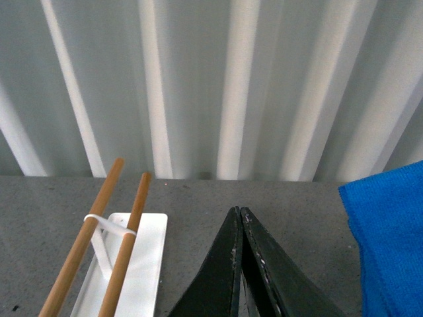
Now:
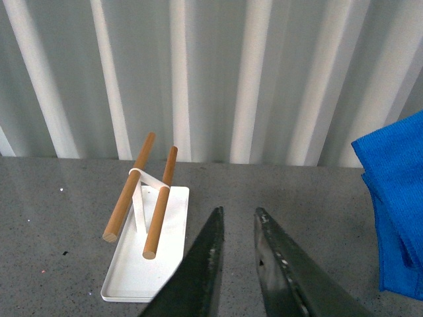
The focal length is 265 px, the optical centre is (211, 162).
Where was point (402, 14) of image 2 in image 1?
[416, 13]
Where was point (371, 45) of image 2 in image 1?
[378, 48]
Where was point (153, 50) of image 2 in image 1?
[122, 55]
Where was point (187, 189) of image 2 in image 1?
[165, 216]
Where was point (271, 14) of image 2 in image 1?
[260, 14]
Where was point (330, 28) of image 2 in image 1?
[330, 30]
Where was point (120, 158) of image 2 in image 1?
[94, 175]
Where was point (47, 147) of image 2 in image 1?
[11, 163]
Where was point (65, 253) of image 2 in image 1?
[15, 308]
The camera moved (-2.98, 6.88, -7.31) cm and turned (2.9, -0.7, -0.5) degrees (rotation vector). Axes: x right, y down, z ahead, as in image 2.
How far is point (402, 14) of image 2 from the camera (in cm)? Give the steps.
Same point in image 1: (416, 13)
Lens distortion: small
Corrected for the turn = (416, 13) rotated by (-2.9, 0.7, 0.5) degrees = (417, 31)
Disparity in y = 31 - 14 = 17 px
Pixels from centre = 31 - 162 = -131 px
Depth = (focal length * move down - pixels from centre * move ahead) / disparity = (265 * 6.88 - (-131) * (-7.31)) / 17 = (1823.2 - 957.61) / 17 = 865.59 / 17 = 50.9 cm
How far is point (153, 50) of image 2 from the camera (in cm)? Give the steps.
Same point in image 1: (122, 55)
Lens distortion: small
Corrected for the turn = (122, 55) rotated by (-2.9, 0.7, 0.5) degrees = (128, 70)
Disparity in x = 128 - 153 = -25 px
Pixels from centre = 128 - 211 = -83 px
Depth = (focal length * move right - pixels from centre * move ahead) / disparity = (265 * (-2.98) - (-83) * (-7.31)) / (-25) = (-789.7 - 606.73) / (-25) = -1396.43 / (-25) = 55.9 cm
